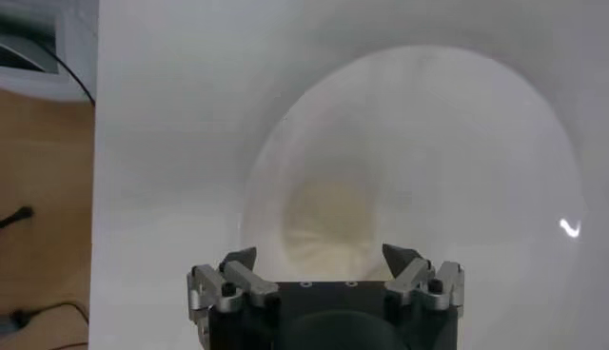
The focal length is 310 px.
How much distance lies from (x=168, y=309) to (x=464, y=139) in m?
0.297

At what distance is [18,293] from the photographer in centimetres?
86.7

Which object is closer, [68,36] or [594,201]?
[594,201]

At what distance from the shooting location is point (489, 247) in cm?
29.8

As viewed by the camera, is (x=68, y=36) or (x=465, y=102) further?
(x=68, y=36)

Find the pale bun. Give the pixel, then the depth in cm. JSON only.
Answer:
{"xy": [328, 229], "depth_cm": 27.3}

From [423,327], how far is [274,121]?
18.3 cm

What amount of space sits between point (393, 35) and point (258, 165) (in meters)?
0.157

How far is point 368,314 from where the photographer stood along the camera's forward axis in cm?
14.0

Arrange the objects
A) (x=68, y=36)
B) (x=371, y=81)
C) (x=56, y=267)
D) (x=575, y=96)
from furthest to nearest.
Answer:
(x=56, y=267) > (x=68, y=36) > (x=575, y=96) > (x=371, y=81)

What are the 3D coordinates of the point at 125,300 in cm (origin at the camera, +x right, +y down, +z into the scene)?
(-15.1, 9.9, 25.8)

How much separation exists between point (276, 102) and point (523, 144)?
0.726ft

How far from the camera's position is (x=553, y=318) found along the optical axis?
31.3 cm

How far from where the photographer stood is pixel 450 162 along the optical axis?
0.281m

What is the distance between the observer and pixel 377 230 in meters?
0.280

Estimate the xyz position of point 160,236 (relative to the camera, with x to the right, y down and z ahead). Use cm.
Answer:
(-12.0, 4.6, 25.6)

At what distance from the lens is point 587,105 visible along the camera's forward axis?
0.298m

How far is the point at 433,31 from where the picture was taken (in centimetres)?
26.8

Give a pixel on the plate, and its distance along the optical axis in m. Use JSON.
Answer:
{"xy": [457, 134], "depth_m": 0.277}
